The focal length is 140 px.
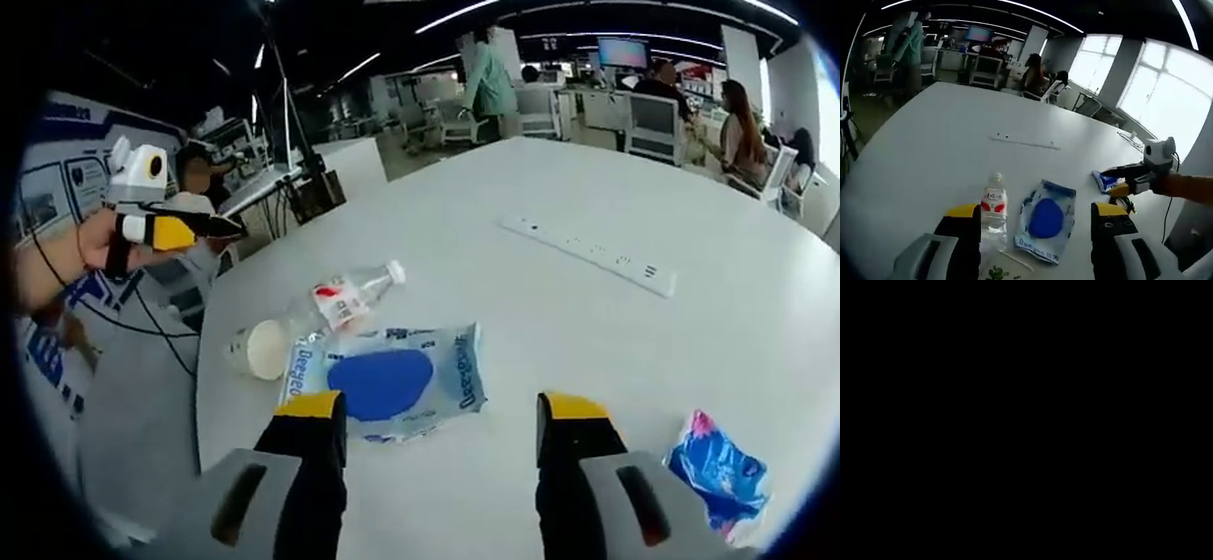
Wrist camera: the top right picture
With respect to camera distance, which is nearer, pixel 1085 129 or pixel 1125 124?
pixel 1085 129

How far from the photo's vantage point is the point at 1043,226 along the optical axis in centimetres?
26.2

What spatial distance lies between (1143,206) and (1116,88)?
9.225 ft

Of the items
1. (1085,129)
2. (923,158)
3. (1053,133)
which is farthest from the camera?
(1085,129)

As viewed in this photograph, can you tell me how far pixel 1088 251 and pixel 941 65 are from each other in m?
6.001

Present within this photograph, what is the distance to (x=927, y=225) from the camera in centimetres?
18.6

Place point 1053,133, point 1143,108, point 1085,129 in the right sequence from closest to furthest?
1. point 1053,133
2. point 1085,129
3. point 1143,108

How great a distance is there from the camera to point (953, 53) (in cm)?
401.6

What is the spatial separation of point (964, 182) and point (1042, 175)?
9.01 inches

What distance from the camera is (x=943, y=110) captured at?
54.6 centimetres

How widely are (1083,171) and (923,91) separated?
3.075 feet

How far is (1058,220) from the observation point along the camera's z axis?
11.24 inches

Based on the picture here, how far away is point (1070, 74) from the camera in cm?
417.3

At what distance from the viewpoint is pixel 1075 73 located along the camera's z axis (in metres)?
3.933

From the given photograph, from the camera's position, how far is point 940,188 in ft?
0.871

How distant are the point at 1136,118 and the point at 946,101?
2801mm

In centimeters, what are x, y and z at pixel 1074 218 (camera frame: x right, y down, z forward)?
(12.1, 20.2, 31.1)

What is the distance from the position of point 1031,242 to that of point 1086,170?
1.236 ft

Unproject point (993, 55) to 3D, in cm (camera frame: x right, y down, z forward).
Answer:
(-60.2, -147.4, 213.3)

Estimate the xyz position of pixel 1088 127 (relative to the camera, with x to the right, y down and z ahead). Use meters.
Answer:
(0.467, -0.099, 0.999)

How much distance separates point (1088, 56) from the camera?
3.430m

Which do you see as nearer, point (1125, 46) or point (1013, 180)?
point (1013, 180)

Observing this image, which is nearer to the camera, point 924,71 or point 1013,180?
point 1013,180
